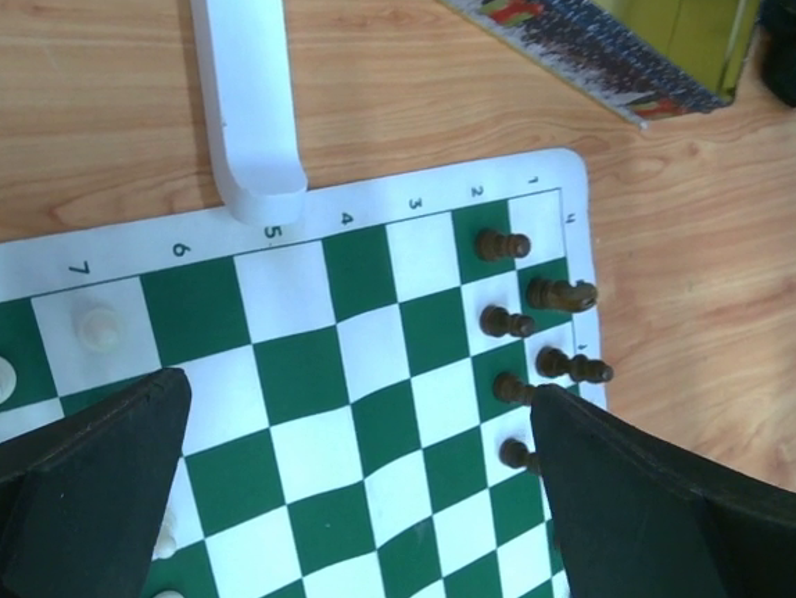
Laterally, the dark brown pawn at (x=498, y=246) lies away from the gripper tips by 2.5 inches to the right.
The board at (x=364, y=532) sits 6.2 inches from the gripper's fingertips.
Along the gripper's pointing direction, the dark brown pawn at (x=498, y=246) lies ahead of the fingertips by 5.1 inches.
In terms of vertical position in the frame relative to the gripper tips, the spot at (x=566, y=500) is further down.
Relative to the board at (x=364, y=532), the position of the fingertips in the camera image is higher.
